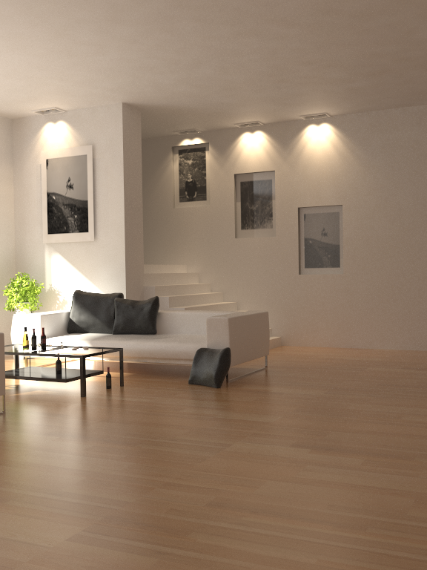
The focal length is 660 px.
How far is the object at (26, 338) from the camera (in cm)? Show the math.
Edges: (25, 327), (25, 350)
Actual span ≈ 25.9 cm
Apparent span = 350 − 327 = 23 px
Distance = focal length × actual span / apparent span = 660 × 25.9 / 23 = 743.2 cm
